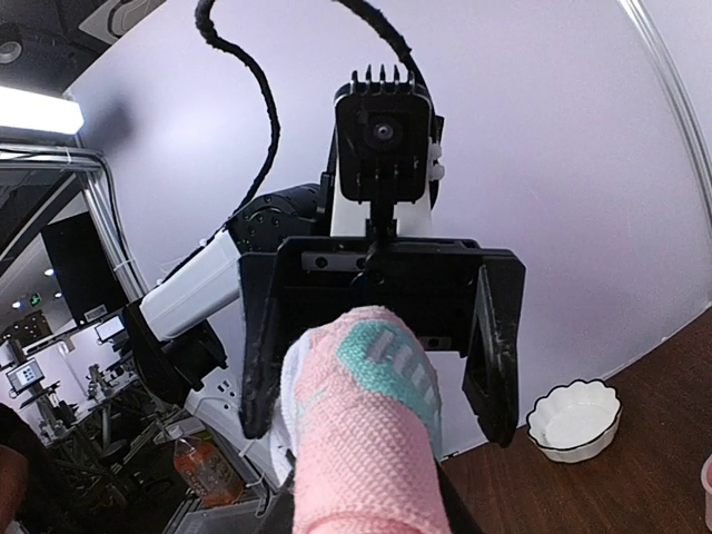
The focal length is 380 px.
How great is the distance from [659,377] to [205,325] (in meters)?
0.641

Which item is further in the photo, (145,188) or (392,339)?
(145,188)

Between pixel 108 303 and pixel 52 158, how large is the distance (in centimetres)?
33.1

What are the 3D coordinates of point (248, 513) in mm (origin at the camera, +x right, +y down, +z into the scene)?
(-22, 49, 61)

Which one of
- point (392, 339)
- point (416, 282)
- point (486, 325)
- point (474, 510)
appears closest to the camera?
point (474, 510)

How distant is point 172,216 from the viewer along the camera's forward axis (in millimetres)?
578

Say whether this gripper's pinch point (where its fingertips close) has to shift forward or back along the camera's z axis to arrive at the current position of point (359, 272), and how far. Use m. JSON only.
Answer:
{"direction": "forward", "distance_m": 0.087}

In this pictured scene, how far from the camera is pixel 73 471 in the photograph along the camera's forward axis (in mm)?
2110

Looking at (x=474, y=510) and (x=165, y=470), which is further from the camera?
(x=165, y=470)

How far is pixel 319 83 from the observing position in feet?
1.733

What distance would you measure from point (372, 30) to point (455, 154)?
233 millimetres

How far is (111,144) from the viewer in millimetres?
565

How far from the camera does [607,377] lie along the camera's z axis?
55.1 centimetres

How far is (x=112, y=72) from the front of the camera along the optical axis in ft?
1.774

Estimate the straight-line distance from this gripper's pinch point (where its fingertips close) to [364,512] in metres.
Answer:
0.048

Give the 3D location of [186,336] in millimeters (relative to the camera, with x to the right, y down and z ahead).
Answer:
(-195, 80, 385)

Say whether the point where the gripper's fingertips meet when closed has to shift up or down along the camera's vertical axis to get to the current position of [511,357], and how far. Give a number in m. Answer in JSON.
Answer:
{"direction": "up", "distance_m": 0.022}

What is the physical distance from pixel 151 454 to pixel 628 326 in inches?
145.23

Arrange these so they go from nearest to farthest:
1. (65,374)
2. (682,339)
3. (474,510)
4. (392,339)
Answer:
(474,510) < (392,339) < (682,339) < (65,374)

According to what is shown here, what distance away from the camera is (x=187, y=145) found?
0.557 meters

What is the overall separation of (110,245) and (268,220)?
1.666ft

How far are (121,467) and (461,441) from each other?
10.177ft

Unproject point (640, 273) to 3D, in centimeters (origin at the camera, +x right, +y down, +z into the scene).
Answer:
(48.7, 1.5, 53.5)

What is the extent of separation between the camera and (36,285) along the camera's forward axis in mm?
3127

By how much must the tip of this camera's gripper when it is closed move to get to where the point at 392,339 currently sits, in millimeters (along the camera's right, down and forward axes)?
(6, -35, 7)

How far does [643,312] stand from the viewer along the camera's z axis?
0.543m

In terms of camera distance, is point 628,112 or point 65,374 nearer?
point 628,112
